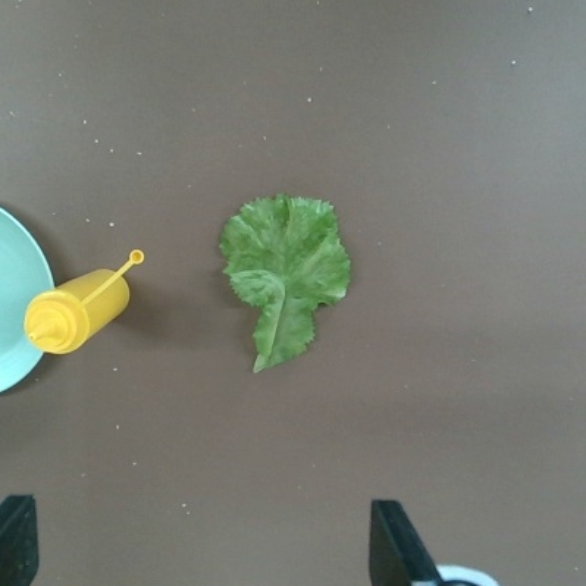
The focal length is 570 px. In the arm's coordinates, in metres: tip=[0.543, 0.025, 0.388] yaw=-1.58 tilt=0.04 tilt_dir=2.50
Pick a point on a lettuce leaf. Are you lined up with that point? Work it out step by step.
Lettuce leaf: pixel (282, 250)
Where the gripper would land: (240, 307)
Offset right in the image ≈ 0.041 m
Offset up in the image ≈ 0.054 m
Image right, in the arm's axes = (cos(yaw), sin(yaw)) = (cos(-1.58), sin(-1.58)) = (-0.009, -1.000)
Image up, in the arm's axes = (-sin(yaw), cos(yaw)) = (1.000, -0.009)
Move = offset right × image right + offset up × image up = 0.041 × (-0.009, -1.000) + 0.054 × (1.000, -0.009) = (0.054, -0.041) m
Target = tip + move = (0.543, 0.025) + (0.054, -0.041) = (0.597, -0.016) m
Distance to move = √(0.054² + (-0.041)²) = 0.068 m
Lined up (within 0.02 m)? 0.068 ≥ 0.02, so no
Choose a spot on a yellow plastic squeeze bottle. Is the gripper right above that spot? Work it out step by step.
Yellow plastic squeeze bottle: pixel (63, 316)
Where the gripper would land: (240, 307)
Offset right in the image ≈ -0.119 m
Offset up in the image ≈ 0.019 m
Image right, in the arm's axes = (cos(yaw), sin(yaw)) = (cos(-1.58), sin(-1.58)) = (-0.009, -1.000)
Image up, in the arm's axes = (-sin(yaw), cos(yaw)) = (1.000, -0.009)
Move = offset right × image right + offset up × image up = -0.119 × (-0.009, -1.000) + 0.019 × (1.000, -0.009) = (0.020, 0.119) m
Target = tip + move = (0.543, 0.025) + (0.020, 0.119) = (0.563, 0.144) m
Distance to move = √(0.020² + 0.119²) = 0.121 m
Lined up (within 0.02 m)? 0.121 ≥ 0.02, so no
